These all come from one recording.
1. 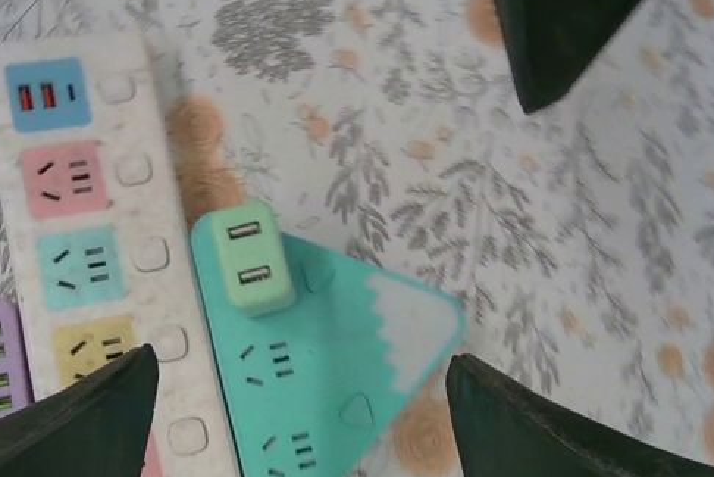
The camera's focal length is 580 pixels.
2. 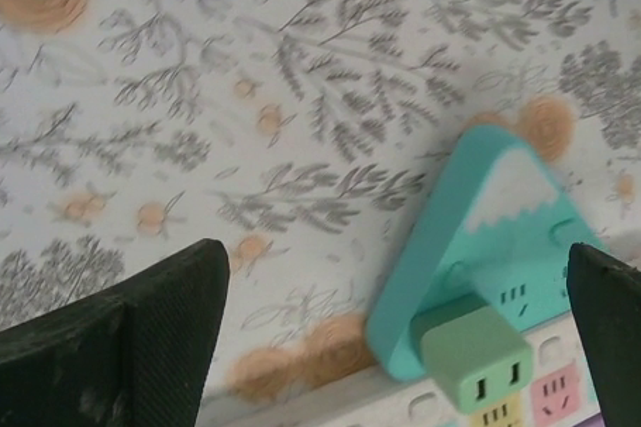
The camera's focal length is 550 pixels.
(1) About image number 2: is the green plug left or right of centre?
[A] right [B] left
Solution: [A] right
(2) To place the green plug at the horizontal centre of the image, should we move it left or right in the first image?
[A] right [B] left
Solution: [A] right
